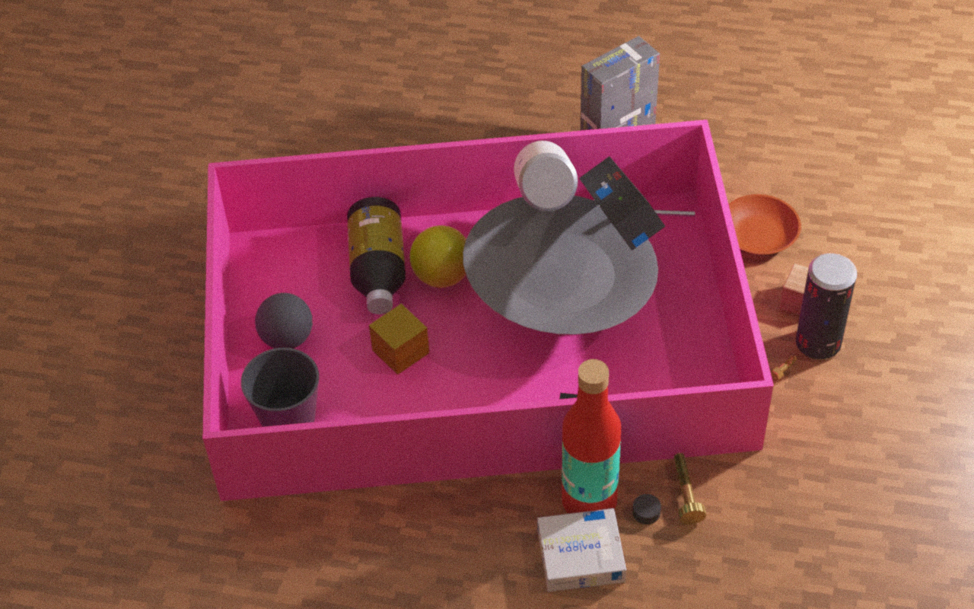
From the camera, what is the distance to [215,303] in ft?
6.16

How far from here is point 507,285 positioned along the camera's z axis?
190.9cm

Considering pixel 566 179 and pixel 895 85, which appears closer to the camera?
pixel 566 179

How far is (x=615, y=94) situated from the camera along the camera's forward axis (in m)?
1.99

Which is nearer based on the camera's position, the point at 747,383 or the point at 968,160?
the point at 747,383

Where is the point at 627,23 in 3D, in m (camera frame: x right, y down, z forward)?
(0.194, -0.387, 2.301)

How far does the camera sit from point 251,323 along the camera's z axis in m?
1.98

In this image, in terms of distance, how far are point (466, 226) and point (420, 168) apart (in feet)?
0.33

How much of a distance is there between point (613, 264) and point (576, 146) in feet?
0.54

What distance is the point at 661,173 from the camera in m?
2.06

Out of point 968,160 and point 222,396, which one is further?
point 968,160

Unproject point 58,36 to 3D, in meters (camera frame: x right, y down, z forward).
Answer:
(-0.597, -0.373, 2.321)

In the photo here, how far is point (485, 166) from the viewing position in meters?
2.02

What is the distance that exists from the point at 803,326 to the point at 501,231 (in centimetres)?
36.5

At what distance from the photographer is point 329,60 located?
2.27m

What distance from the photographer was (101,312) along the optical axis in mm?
2003

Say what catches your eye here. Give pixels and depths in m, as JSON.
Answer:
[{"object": "box", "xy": [580, 550], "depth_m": 1.745}, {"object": "plate", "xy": [558, 267], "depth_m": 1.934}]

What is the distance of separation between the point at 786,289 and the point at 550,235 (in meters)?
0.28
